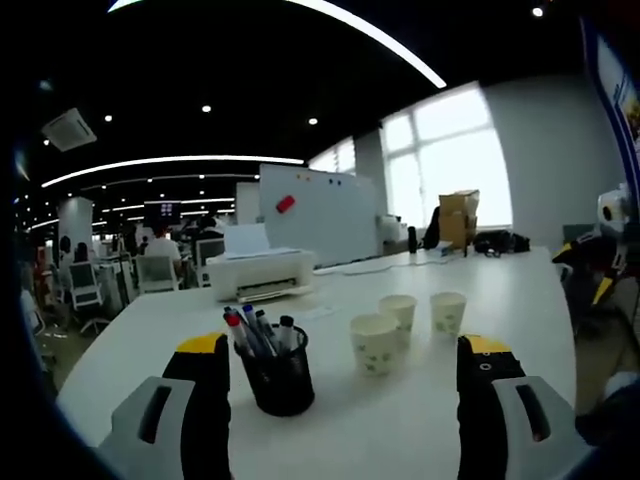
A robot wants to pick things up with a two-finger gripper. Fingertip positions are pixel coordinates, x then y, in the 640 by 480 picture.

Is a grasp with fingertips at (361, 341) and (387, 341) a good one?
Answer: No

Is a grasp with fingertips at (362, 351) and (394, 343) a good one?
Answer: No

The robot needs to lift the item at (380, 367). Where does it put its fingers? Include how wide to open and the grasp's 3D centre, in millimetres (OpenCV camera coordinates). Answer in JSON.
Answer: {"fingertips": [[344, 342], [404, 339]], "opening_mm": 90, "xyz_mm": [53, 149, 284]}

